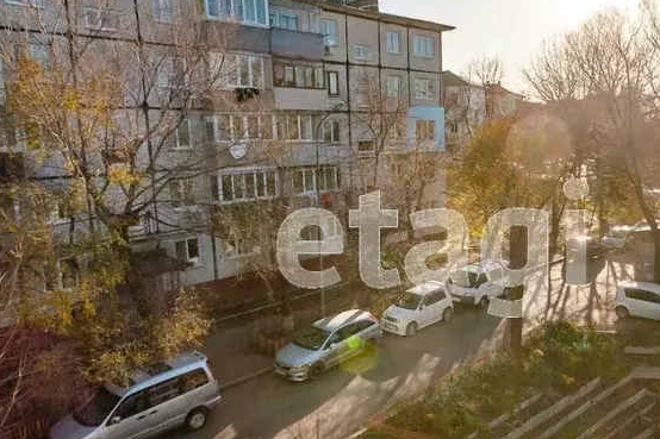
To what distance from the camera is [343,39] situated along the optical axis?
2612 centimetres

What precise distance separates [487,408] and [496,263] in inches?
385

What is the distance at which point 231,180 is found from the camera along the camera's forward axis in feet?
70.2

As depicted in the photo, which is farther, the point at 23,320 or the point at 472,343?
the point at 472,343

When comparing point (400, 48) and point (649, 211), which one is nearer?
point (649, 211)

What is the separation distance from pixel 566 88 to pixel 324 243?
1186cm

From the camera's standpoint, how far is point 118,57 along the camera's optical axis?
594 inches

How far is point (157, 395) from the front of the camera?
12869 mm

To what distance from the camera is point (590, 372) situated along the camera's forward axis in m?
14.0

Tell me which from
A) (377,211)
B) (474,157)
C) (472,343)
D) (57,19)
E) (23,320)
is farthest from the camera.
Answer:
(474,157)

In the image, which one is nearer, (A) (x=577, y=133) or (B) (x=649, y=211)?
(B) (x=649, y=211)

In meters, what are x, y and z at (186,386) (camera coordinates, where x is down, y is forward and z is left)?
(3.51, 13.27, 2.91)

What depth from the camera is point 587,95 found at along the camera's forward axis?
21834 mm

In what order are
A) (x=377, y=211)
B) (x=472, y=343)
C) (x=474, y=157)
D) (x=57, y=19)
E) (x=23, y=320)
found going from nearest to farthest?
(x=23, y=320) < (x=57, y=19) < (x=472, y=343) < (x=377, y=211) < (x=474, y=157)

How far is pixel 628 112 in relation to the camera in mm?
19032

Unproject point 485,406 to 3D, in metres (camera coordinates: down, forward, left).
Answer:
(4.09, 12.66, -3.41)

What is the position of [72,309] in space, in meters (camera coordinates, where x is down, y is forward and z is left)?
(1.74, 12.52, 4.81)

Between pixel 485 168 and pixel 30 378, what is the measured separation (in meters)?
17.2

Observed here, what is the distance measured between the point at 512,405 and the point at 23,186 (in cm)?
1101

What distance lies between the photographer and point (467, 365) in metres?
15.2

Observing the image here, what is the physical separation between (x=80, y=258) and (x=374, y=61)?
17692 mm

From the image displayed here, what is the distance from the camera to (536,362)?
14.3 metres

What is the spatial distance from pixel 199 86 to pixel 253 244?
4.59 metres
